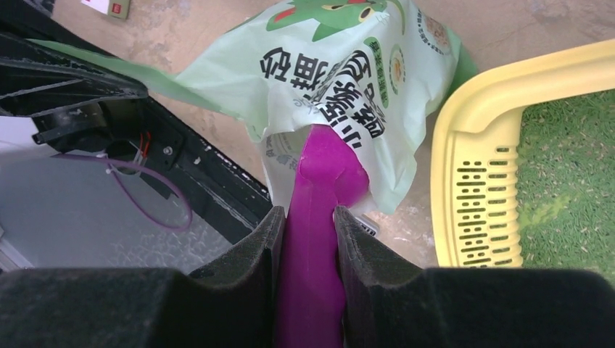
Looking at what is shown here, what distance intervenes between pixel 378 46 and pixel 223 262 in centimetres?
20.1

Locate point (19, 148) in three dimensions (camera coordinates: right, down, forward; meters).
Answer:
(-0.342, -0.035, 0.362)

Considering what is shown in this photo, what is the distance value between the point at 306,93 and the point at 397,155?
3.40 inches

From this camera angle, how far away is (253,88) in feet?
0.81

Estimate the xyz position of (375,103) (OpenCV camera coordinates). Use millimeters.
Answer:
(41, -51, 211)

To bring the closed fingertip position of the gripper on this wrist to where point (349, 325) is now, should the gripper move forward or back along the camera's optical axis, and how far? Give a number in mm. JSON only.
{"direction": "back", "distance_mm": 66}

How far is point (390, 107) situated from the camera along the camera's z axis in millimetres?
227

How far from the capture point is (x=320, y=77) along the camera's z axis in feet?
0.79

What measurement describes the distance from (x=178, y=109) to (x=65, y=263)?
448mm

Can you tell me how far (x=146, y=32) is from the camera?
47.5 cm

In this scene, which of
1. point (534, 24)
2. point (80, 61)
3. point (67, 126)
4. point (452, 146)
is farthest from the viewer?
point (67, 126)

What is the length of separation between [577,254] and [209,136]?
49.5 cm

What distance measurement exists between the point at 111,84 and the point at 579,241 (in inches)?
18.23

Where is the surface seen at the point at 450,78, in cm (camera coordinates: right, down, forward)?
(12.5, -9.2, 28.7)

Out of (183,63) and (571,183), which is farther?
(183,63)

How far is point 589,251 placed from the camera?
1.128 feet

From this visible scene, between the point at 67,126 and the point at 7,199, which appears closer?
the point at 67,126

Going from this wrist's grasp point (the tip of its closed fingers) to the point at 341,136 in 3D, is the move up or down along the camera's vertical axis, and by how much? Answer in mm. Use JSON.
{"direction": "up", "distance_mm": 39}

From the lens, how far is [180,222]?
1.726 ft

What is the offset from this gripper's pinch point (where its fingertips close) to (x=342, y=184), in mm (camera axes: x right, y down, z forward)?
(18, -12, 22)

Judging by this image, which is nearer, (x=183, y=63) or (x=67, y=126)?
(x=67, y=126)

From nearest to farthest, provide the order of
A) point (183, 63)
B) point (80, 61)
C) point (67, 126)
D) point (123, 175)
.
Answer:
point (80, 61)
point (67, 126)
point (183, 63)
point (123, 175)

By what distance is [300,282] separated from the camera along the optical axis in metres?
0.10

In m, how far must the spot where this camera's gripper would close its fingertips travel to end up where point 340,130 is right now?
0.06

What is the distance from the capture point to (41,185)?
0.62 m

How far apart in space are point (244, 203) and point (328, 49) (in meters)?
0.30

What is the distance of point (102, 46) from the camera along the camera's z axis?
19.98 inches
